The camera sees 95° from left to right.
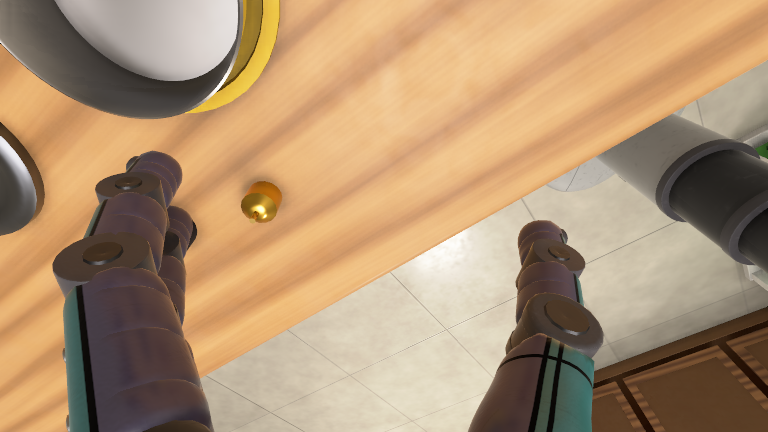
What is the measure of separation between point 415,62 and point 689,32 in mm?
194

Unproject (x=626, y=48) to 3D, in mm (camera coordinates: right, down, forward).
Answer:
(175, -121, 257)

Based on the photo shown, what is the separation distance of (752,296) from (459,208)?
6.914ft

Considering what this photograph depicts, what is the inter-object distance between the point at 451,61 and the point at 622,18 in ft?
0.391

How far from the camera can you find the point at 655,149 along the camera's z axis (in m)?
0.639

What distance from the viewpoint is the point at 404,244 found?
0.351 metres

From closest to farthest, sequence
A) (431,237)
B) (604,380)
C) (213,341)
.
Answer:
(431,237)
(213,341)
(604,380)

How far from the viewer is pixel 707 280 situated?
1.568 m

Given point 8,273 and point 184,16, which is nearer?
point 184,16

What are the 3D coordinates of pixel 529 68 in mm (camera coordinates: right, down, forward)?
(108, -109, 263)

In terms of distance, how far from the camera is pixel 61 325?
405 millimetres

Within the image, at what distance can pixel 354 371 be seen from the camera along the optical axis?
188.2 centimetres

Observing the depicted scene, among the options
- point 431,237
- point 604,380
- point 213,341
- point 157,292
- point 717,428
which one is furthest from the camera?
point 604,380

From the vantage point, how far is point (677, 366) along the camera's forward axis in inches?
66.50

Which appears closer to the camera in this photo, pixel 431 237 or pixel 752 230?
pixel 431 237

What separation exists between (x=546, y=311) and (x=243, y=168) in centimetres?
28.7

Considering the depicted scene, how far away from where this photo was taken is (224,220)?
1.087ft

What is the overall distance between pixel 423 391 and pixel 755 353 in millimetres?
1516

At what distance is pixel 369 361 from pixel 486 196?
1.707 meters

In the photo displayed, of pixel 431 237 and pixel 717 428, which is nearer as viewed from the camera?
pixel 431 237

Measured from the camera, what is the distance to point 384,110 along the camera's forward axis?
0.278 meters

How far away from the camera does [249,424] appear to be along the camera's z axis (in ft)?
7.068

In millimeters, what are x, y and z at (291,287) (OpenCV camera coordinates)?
(-99, 76, 380)
